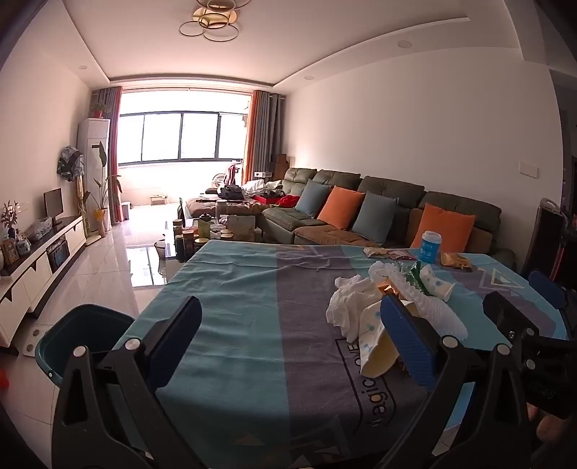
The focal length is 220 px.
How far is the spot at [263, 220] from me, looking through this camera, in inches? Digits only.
99
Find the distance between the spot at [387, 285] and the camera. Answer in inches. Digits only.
11
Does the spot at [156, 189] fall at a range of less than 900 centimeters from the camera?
Yes
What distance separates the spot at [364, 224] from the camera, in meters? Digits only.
1.78
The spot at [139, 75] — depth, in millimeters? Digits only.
2088
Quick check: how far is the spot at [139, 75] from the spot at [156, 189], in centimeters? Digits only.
266
